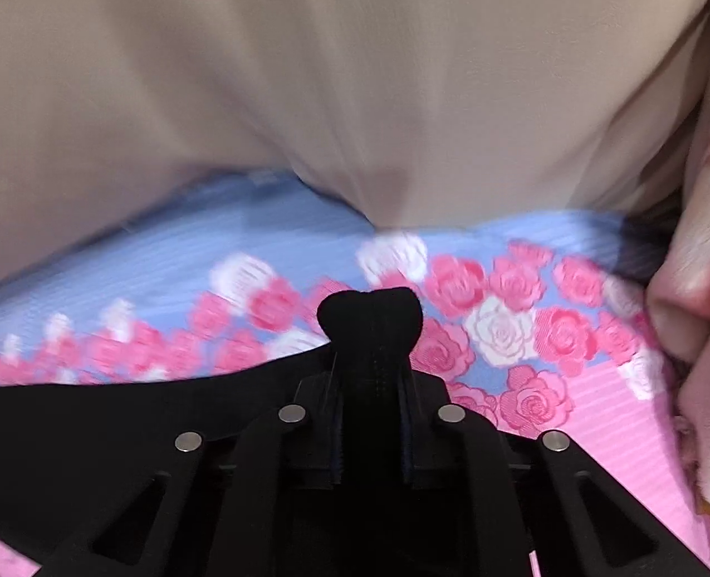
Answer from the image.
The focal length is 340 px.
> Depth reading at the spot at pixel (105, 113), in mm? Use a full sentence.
In this image, the depth of the spot at pixel (105, 113) is roughly 98mm.
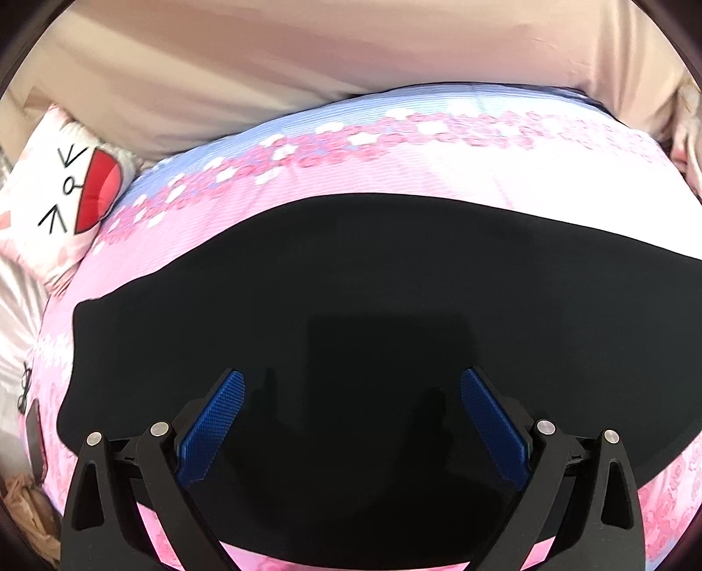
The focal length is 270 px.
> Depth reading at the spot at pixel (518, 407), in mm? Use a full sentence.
In this image, the depth of the spot at pixel (518, 407) is roughly 73mm.
